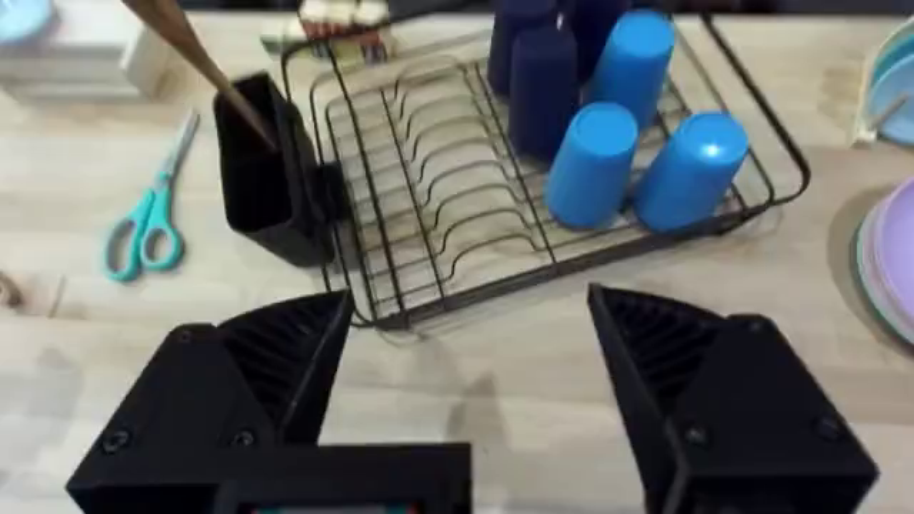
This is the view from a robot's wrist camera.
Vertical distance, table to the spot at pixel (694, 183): 97 millimetres
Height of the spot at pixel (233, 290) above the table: 0 millimetres
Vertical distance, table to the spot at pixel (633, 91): 84 millimetres
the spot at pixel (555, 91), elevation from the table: 97 millimetres
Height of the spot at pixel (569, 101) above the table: 81 millimetres
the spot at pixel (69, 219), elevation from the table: 0 millimetres
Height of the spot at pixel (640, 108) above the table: 57 millimetres
